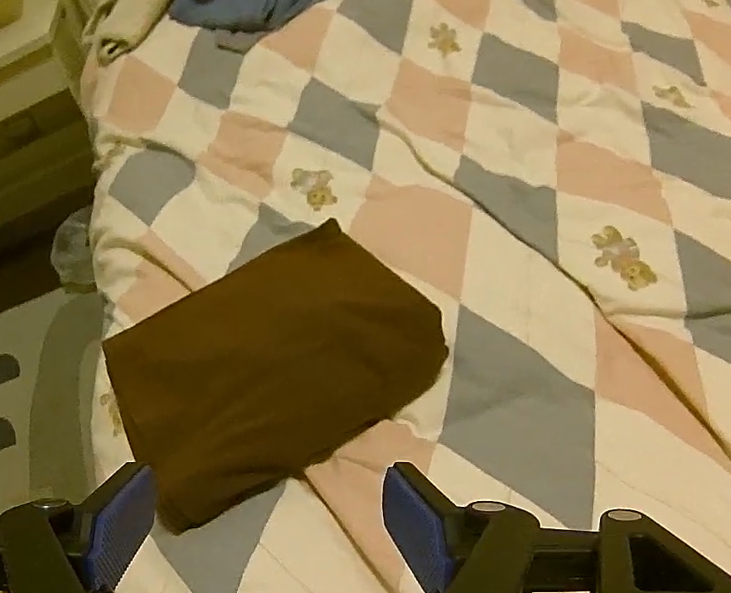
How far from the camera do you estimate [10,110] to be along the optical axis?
46.38 inches

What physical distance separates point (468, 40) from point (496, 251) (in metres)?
0.430

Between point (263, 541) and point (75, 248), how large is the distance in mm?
1281

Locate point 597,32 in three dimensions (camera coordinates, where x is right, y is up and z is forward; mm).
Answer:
(367, 404, 851)

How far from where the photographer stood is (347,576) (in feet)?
1.298

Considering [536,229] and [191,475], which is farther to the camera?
[536,229]

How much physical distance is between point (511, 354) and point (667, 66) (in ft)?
1.862

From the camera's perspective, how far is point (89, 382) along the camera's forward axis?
1288 mm

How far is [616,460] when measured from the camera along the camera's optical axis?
0.420 metres

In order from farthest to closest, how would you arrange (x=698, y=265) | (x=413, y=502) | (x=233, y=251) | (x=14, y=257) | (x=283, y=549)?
1. (x=14, y=257)
2. (x=233, y=251)
3. (x=698, y=265)
4. (x=283, y=549)
5. (x=413, y=502)

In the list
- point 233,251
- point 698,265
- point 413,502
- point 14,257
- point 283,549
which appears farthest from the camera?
point 14,257

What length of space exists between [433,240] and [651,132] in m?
0.336

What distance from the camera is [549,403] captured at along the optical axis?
467 mm

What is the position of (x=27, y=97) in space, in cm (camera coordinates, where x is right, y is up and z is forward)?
(-72.2, 45.5, 117.4)

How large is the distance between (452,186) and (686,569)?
623 mm

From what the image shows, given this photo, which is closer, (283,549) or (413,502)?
(413,502)

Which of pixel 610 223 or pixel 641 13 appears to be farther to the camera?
pixel 641 13

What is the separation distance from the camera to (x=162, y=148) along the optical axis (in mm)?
815

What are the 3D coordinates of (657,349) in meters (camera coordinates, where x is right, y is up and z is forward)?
(0.249, -0.040, 0.486)

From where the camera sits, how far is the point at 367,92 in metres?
0.819

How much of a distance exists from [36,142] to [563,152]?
140.4 centimetres

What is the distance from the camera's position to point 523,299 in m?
0.537

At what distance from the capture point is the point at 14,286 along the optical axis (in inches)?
62.58
